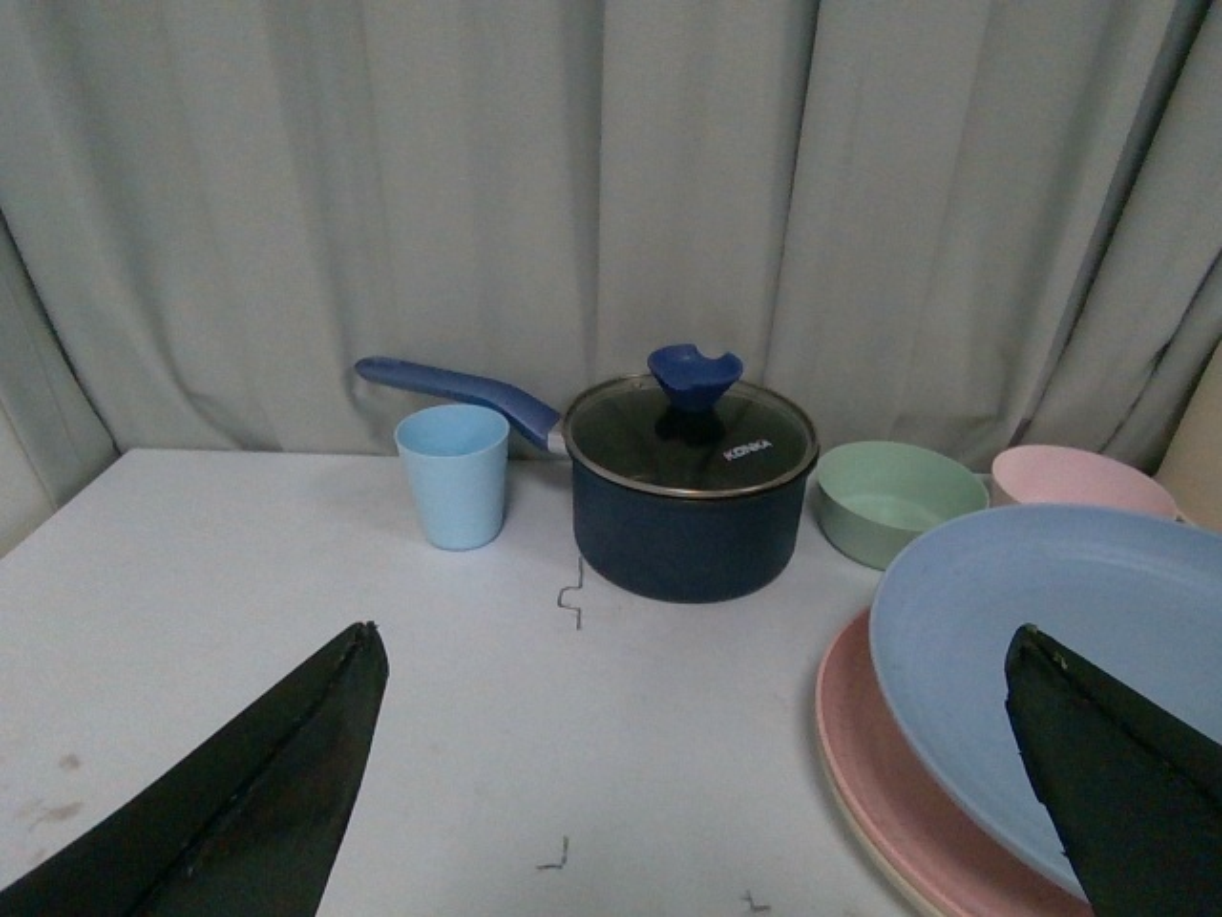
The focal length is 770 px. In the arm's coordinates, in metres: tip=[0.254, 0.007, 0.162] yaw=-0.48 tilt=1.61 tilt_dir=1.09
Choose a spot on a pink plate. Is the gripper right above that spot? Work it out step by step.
Pink plate: pixel (948, 868)
Spot straight below the gripper: below the picture
Offset right in the picture ≈ 0.151 m
Offset up in the picture ≈ 0.133 m
Picture right, in the arm's axes = (cos(yaw), sin(yaw)) = (cos(-0.48), sin(-0.48)) = (0.887, -0.462)
Picture up, in the arm's axes = (-sin(yaw), cos(yaw)) = (0.462, 0.887)
Move = offset right × picture right + offset up × picture up = 0.151 × (0.887, -0.462) + 0.133 × (0.462, 0.887) = (0.195, 0.048) m
Goal = tip + move = (0.254, 0.007) + (0.195, 0.048) = (0.449, 0.055) m
Distance to move = √(0.195² + 0.048²) = 0.201 m
Lined up (within 0.02 m)? 0.201 ≥ 0.02, so no
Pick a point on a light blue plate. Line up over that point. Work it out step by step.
Light blue plate: pixel (1121, 583)
Spot straight below the gripper: below the picture
Offset right in the picture ≈ 0.285 m
Offset up in the picture ≈ 0.261 m
Picture right, in the arm's axes = (cos(yaw), sin(yaw)) = (cos(-0.48), sin(-0.48)) = (0.887, -0.462)
Picture up, in the arm's axes = (-sin(yaw), cos(yaw)) = (0.462, 0.887)
Move = offset right × picture right + offset up × picture up = 0.285 × (0.887, -0.462) + 0.261 × (0.462, 0.887) = (0.373, 0.100) m
Goal = tip + move = (0.254, 0.007) + (0.373, 0.100) = (0.627, 0.107) m
Distance to move = √(0.373² + 0.100²) = 0.386 m
Lined up to begin with (within 0.02 m)? 0.386 ≥ 0.02, so no
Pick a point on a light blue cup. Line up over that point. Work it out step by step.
Light blue cup: pixel (455, 511)
Spot straight below the gripper: below the picture
Offset right in the picture ≈ -0.105 m
Offset up in the picture ≈ 0.368 m
Picture right, in the arm's axes = (cos(yaw), sin(yaw)) = (cos(-0.48), sin(-0.48)) = (0.887, -0.462)
Picture up, in the arm's axes = (-sin(yaw), cos(yaw)) = (0.462, 0.887)
Move = offset right × picture right + offset up × picture up = -0.105 × (0.887, -0.462) + 0.368 × (0.462, 0.887) = (0.077, 0.375) m
Goal = tip + move = (0.254, 0.007) + (0.077, 0.375) = (0.331, 0.382) m
Distance to move = √(0.077² + 0.375²) = 0.383 m
Lined up to begin with (within 0.02 m)? 0.383 ≥ 0.02, so no
